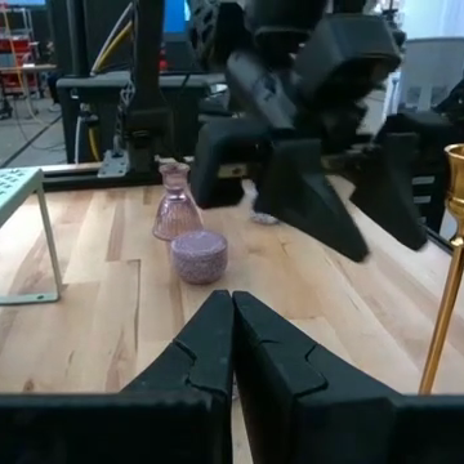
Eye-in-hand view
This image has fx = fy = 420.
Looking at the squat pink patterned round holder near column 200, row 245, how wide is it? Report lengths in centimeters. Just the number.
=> 5.8
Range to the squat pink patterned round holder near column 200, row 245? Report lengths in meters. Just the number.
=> 0.442
